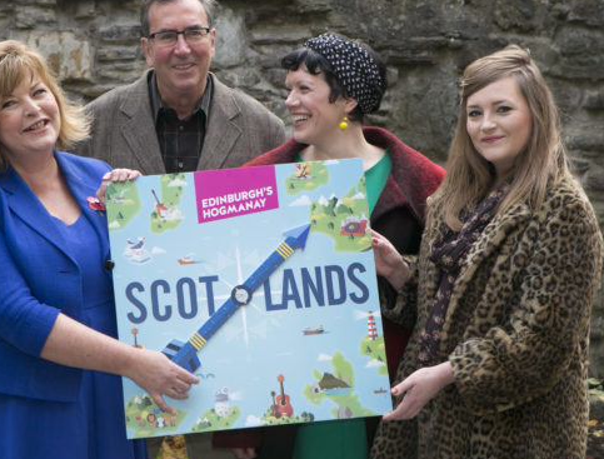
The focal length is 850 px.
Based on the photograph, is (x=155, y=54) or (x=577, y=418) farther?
(x=155, y=54)

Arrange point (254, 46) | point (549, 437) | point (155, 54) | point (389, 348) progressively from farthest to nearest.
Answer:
1. point (254, 46)
2. point (155, 54)
3. point (389, 348)
4. point (549, 437)

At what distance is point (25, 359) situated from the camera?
225 cm

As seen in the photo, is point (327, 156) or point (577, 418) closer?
point (577, 418)

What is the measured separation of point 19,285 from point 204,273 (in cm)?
48

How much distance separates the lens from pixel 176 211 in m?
2.34

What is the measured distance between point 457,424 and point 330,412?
0.34m

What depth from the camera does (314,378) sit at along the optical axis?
2.30 metres

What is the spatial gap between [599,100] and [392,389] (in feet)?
9.99

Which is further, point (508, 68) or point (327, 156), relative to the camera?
point (327, 156)

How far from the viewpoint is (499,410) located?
83.5 inches

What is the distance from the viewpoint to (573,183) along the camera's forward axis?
2.15 m

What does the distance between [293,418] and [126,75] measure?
2525 mm

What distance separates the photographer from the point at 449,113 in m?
4.62

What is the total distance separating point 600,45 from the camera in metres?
4.66

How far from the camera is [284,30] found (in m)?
4.46

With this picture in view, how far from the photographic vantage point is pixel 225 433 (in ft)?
8.52

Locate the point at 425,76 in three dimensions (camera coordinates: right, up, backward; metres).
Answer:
(0.67, 0.83, -4.63)

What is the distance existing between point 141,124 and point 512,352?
5.60 feet

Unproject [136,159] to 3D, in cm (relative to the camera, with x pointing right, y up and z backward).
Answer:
(-61, 26, -311)

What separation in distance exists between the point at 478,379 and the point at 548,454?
0.28 metres

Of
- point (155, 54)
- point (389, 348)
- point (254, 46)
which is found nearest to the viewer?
point (389, 348)

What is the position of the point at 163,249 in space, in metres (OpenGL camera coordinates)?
(-0.38, -0.05, -2.32)
